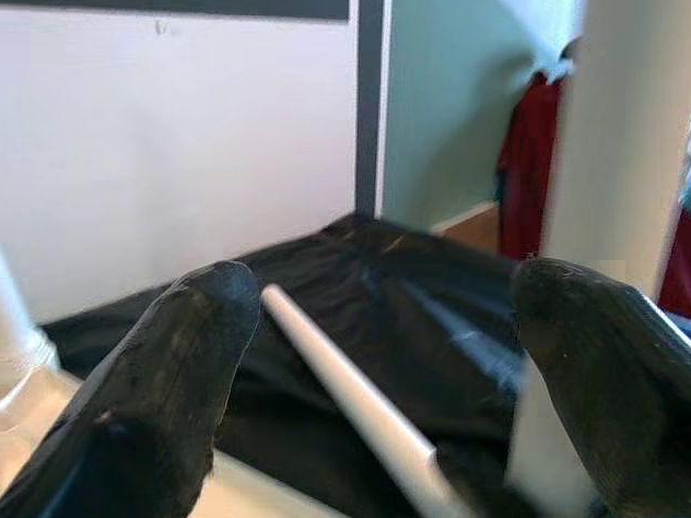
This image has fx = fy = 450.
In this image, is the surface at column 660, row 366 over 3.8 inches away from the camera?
no
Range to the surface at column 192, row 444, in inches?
2.6 inches
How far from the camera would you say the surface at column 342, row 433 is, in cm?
40.2 centimetres
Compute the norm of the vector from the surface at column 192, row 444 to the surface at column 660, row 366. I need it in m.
0.069 metres
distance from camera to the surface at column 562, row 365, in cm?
7.9 centimetres
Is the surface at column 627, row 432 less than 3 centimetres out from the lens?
no
